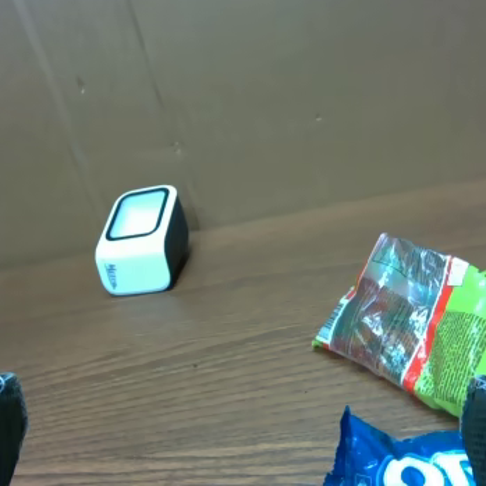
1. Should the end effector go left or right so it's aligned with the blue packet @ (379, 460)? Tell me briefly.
Confirmed: right.
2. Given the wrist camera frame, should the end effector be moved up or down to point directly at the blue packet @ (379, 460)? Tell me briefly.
Go down to aim at the blue packet @ (379, 460).
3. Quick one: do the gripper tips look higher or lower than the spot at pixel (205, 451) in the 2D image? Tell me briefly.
The gripper tips are higher in the 2D image.
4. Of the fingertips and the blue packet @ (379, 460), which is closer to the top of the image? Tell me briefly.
The fingertips are nearer the top of the image than the blue packet @ (379, 460).
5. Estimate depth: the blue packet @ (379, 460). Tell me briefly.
It's 9 in away.
